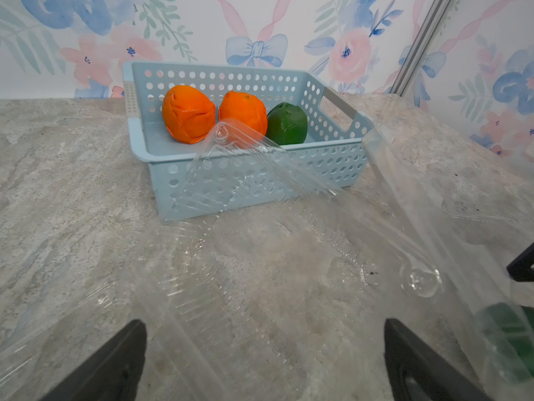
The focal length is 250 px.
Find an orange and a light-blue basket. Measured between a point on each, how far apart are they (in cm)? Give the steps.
Orange: at (188, 108), depth ≈ 32.4 cm
Light-blue basket: at (149, 78), depth ≈ 34.4 cm
Difference in the image plane ≈ 7.6 cm
Depth difference = 34.4 - 32.4 = 2.0 cm
Total distance = √(difference in the image plane² + depth difference²) = √(7.6² + 2.0²) = 7.9 cm
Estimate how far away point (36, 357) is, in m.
0.17
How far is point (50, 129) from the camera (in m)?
0.33
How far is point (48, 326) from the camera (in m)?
0.18
